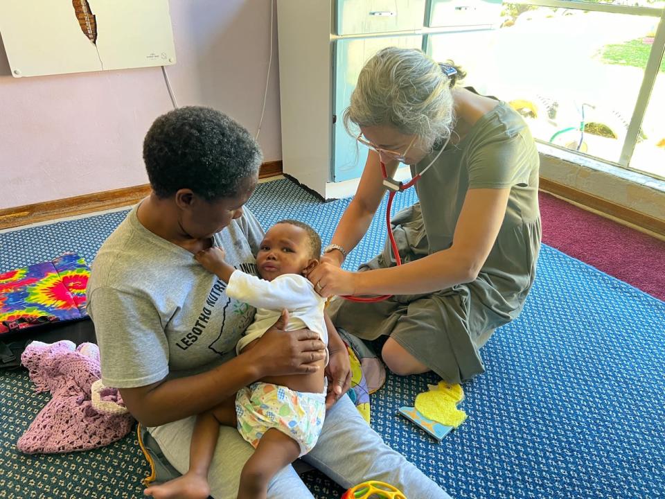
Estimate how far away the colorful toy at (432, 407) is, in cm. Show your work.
Edge pixels: (414, 424), (461, 386)
Real size ~ 18.0 cm
Size in the image = sqrt((461 - 414)**2 + (424 - 386)**2) = 60 px
Focal length ~ 520 px
Depth = focal length * real size / size in the image = 520 * 18.0 / 60 = 156.0 cm
